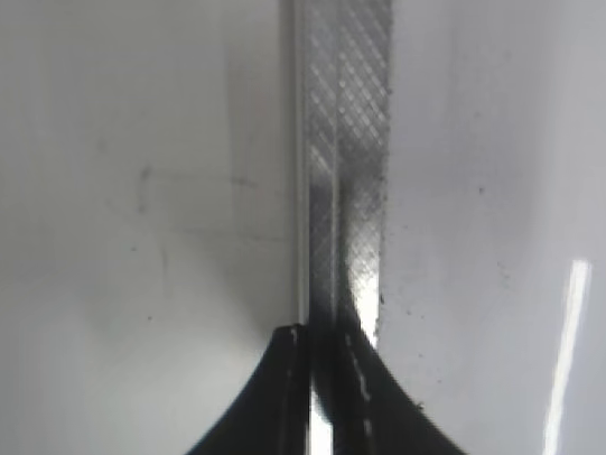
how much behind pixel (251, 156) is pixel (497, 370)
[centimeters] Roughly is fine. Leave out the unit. 3
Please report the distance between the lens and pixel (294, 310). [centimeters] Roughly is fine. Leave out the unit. 12
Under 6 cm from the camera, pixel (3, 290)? nope
